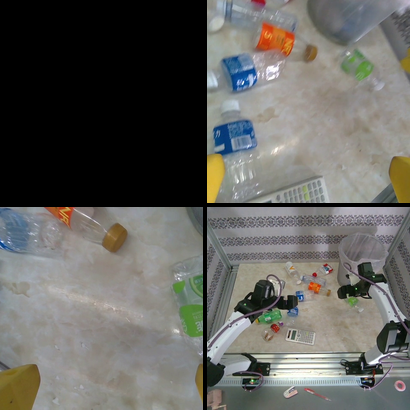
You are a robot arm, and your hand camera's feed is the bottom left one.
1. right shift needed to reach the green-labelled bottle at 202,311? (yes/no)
yes
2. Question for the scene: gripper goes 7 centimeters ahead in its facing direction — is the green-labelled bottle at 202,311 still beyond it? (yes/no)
yes
